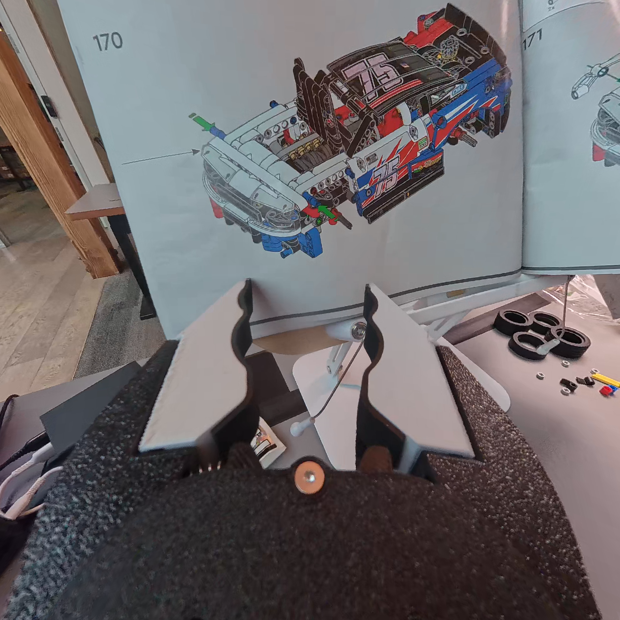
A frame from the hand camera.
- How far away from the viewer does the white stand at 335,419 sit?
- 287 mm
- Depth to the surface at 16,163, please.
- 4594 mm
- Estimate the distance from the camera to the open instruction booklet at 302,168.
- 144 mm
- Which of these two is further from the camera: the surface at 430,435, the surface at 592,298?
- The surface at 592,298
- Report the depth value at the surface at 614,101.
- 155 mm
- is the surface at 29,383 behind the surface at 148,108 depth-wise
- Yep
